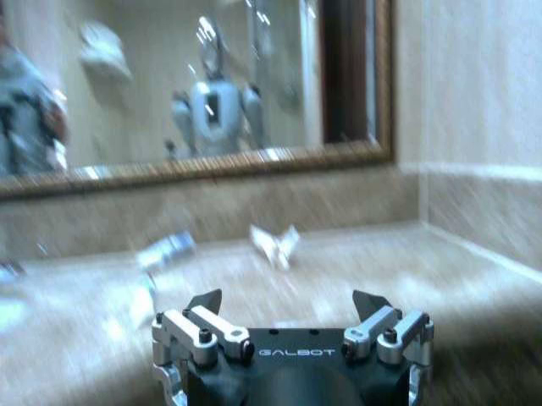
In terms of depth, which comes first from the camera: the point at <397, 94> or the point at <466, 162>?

The point at <466, 162>.

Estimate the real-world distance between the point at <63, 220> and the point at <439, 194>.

96.4 centimeters.

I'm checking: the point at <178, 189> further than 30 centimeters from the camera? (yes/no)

Yes.

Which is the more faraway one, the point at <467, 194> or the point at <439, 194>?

The point at <439, 194>.

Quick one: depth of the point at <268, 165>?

71.6 centimeters.

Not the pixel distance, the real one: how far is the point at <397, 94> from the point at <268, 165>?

38.6 centimeters.

